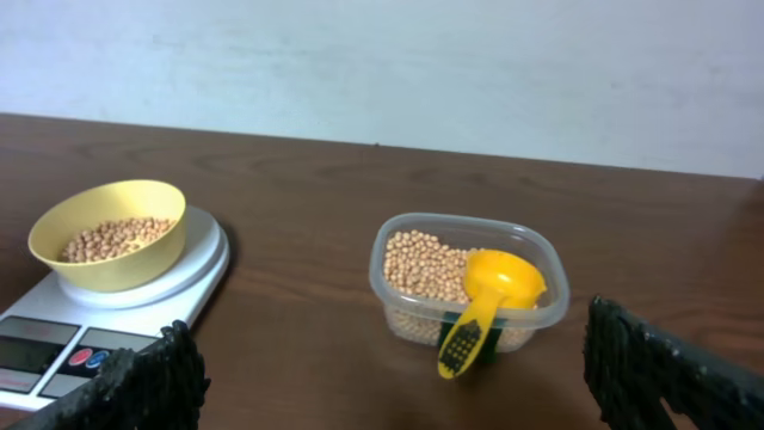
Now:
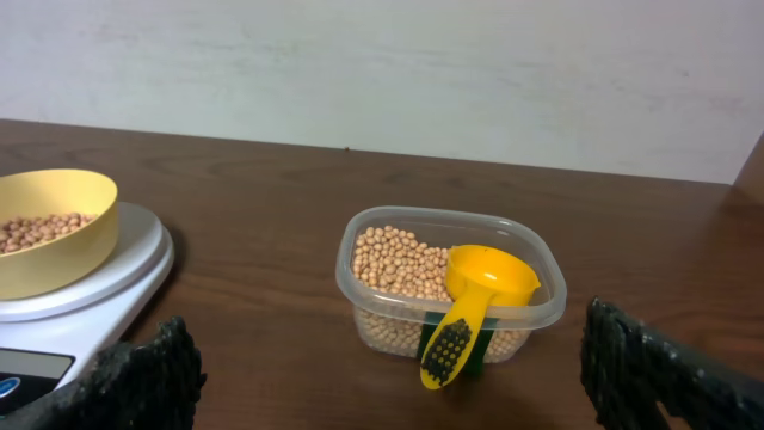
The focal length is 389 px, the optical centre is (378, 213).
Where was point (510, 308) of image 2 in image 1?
[517, 310]
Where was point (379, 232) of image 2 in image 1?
[406, 236]
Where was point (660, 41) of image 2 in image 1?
[690, 38]
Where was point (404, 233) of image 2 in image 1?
[428, 237]
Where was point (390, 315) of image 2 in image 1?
[414, 313]
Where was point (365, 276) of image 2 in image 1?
[394, 277]
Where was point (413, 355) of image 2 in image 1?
[434, 344]
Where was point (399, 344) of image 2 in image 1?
[422, 335]
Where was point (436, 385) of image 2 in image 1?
[450, 375]
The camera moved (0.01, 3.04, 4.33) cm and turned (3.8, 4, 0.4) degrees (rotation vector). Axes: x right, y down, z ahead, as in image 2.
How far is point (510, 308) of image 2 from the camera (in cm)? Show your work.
Match in image 1: (517, 310)
Lens distortion: small
With the camera's turn undone = (517, 310) rotated by (-3.8, -4, -0.4) degrees = (490, 335)
Parallax in y = 335 − 308 = 27 px
Pixels from centre = 335 − 213 = 122 px
Depth = (focal length × move down − pixels from centre × move ahead) / parallax = (389 × 3.04 − 122 × 4.33) / 27 = (1182.56 − 528.26) / 27 = 654.3 / 27 = 24.2 cm
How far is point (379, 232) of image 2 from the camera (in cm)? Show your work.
Match in image 1: (406, 236)
Lens distortion: small
With the camera's turn undone = (406, 236) rotated by (-3.8, -4, -0.4) degrees = (379, 262)
Parallax in y = 262 − 232 = 30 px
Pixels from centre = 262 − 213 = 49 px
Depth = (focal length × move down − pixels from centre × move ahead) / parallax = (389 × 3.04 − 49 × 4.33) / 30 = (1182.56 − 212.17) / 30 = 970.39 / 30 = 32.3 cm
